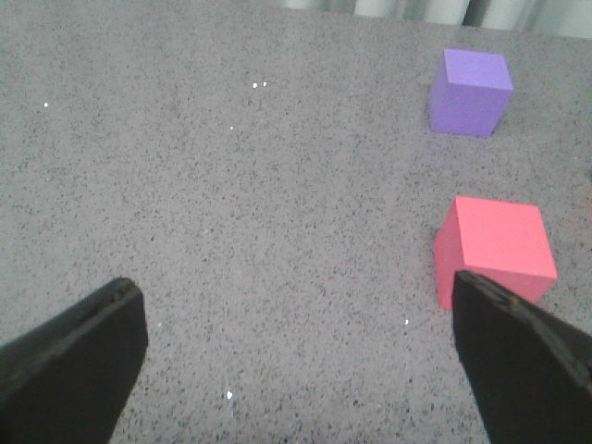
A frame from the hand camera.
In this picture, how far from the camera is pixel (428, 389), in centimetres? Around 29.9 centimetres.
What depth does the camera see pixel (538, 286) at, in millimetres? Roughly 299 millimetres from the viewpoint.
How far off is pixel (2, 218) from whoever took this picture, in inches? 14.6 inches or so.
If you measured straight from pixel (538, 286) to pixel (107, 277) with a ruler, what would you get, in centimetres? Around 30.3 centimetres, point to point.
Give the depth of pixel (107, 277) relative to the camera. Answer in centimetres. Roughly 34.2 centimetres from the viewpoint.
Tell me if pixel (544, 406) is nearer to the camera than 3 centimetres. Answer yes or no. No.
